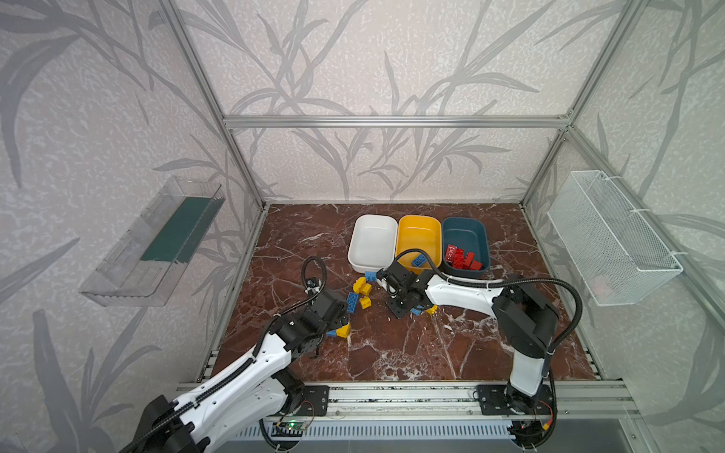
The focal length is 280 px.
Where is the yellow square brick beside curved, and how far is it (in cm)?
(365, 289), 94.5 cm
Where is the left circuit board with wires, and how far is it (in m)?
(288, 428), 0.717 m
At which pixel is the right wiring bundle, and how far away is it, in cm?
(529, 433), 73.8 cm
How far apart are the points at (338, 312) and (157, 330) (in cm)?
48.6
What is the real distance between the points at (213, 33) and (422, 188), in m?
0.871
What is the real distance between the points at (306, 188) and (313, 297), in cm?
70.0
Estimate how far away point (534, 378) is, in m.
0.582
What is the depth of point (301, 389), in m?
0.676
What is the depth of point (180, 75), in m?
0.786
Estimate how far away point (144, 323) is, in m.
0.672
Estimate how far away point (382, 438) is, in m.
0.705
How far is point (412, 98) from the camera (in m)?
0.925
